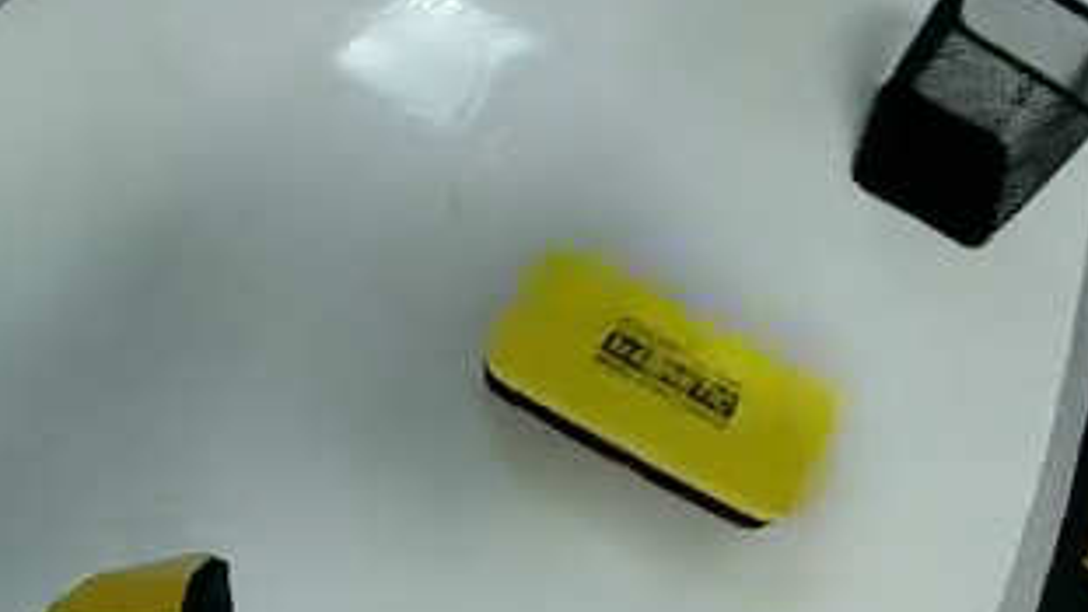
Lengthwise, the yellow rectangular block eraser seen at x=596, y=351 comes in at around eleven centimetres.
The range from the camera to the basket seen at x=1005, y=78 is twenty-three centimetres.
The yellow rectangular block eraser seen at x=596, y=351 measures five centimetres across.
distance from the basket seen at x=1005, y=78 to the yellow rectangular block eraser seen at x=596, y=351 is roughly seventeen centimetres
